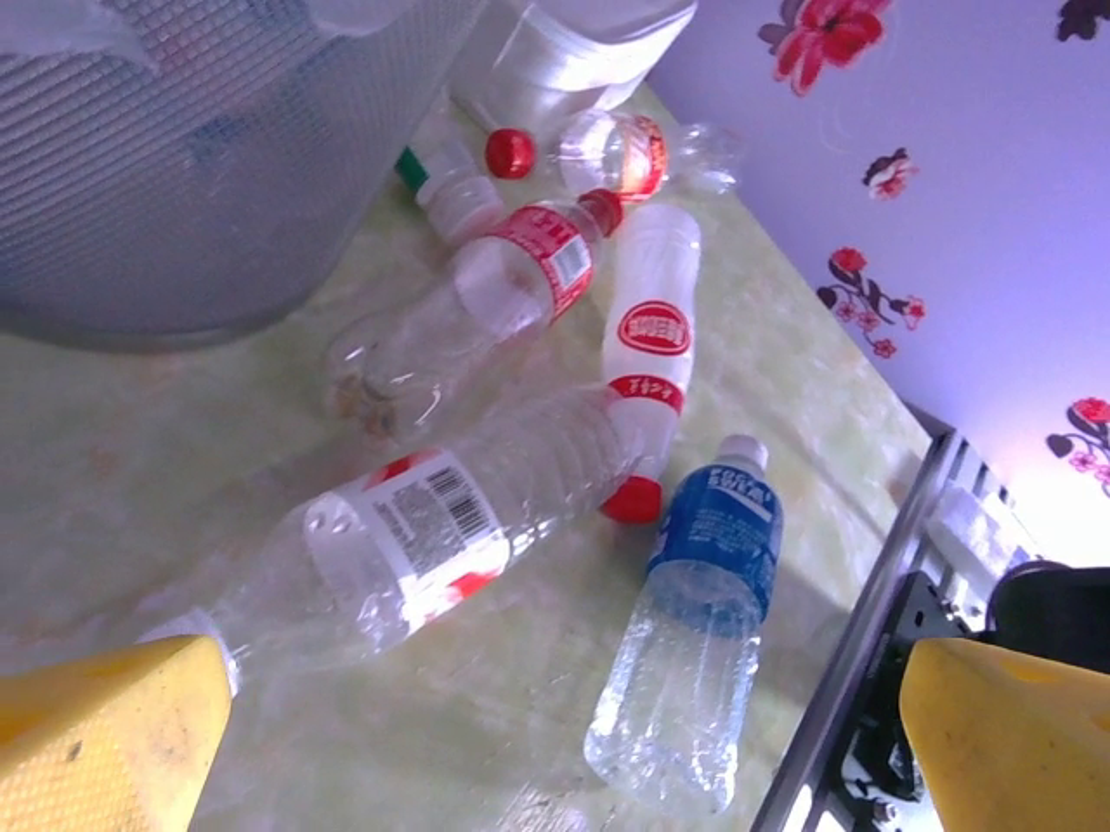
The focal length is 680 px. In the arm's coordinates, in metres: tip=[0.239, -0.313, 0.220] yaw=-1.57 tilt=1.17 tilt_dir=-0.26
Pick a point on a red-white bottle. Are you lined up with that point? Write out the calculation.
Red-white bottle: at (417, 538)
Where the gripper would land if it went straight down: (265, 766)
Error right in the image ≈ 0.024 m
Error up in the image ≈ 0.071 m
Image right, in the arm's axes = (cos(yaw), sin(yaw)) = (cos(-1.57), sin(-1.57)) = (0.001, -1.000)
Image up, in the arm's axes = (-sin(yaw), cos(yaw)) = (1.000, 0.001)
Move = error right × image right + error up × image up = 0.024 × (0.001, -1.000) + 0.071 × (1.000, 0.001) = (0.071, -0.024) m
Goal = tip + move = (0.239, -0.313) + (0.071, -0.024) = (0.310, -0.337) m
Distance to move = √(0.071² + (-0.024)²) = 0.075 m
Lined up (within 0.02 m)? 0.075 ≥ 0.02, so no
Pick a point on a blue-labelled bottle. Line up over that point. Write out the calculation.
Blue-labelled bottle: at (694, 607)
Where the gripper would land if it went straight down: (265, 766)
Error right in the image ≈ 0.173 m
Error up in the image ≈ 0.078 m
Image right, in the arm's axes = (cos(yaw), sin(yaw)) = (cos(-1.57), sin(-1.57)) = (0.001, -1.000)
Image up, in the arm's axes = (-sin(yaw), cos(yaw)) = (1.000, 0.001)
Move = error right × image right + error up × image up = 0.173 × (0.001, -1.000) + 0.078 × (1.000, 0.001) = (0.078, -0.173) m
Goal = tip + move = (0.239, -0.313) + (0.078, -0.173) = (0.317, -0.486) m
Distance to move = √(0.078² + (-0.173)²) = 0.190 m
Lined up before the move (within 0.02 m)? 0.190 ≥ 0.02, so no
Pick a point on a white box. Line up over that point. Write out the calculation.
White box: at (573, 32)
Where the gripper would land if it went straight down: (265, 766)
Error right in the image ≈ 0.065 m
Error up in the image ≈ 0.401 m
Image right, in the arm's axes = (cos(yaw), sin(yaw)) = (cos(-1.57), sin(-1.57)) = (0.001, -1.000)
Image up, in the arm's axes = (-sin(yaw), cos(yaw)) = (1.000, 0.001)
Move = error right × image right + error up × image up = 0.065 × (0.001, -1.000) + 0.401 × (1.000, 0.001) = (0.401, -0.065) m
Goal = tip + move = (0.239, -0.313) + (0.401, -0.065) = (0.640, -0.378) m
Distance to move = √(0.401² + (-0.065)²) = 0.406 m
Lined up before the move (within 0.02 m)? 0.406 ≥ 0.02, so no
